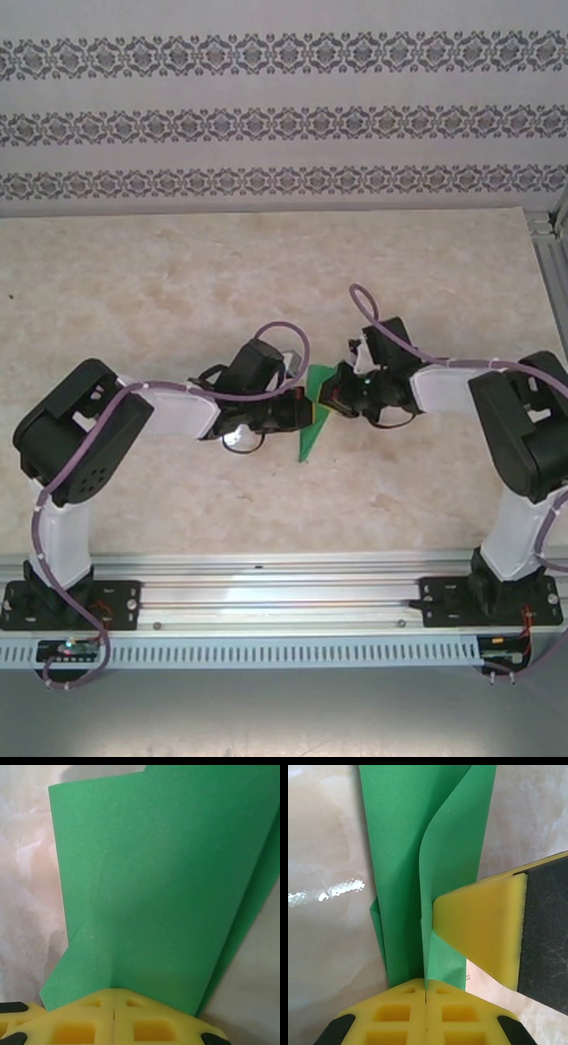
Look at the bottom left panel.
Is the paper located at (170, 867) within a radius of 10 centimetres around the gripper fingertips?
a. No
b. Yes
b.

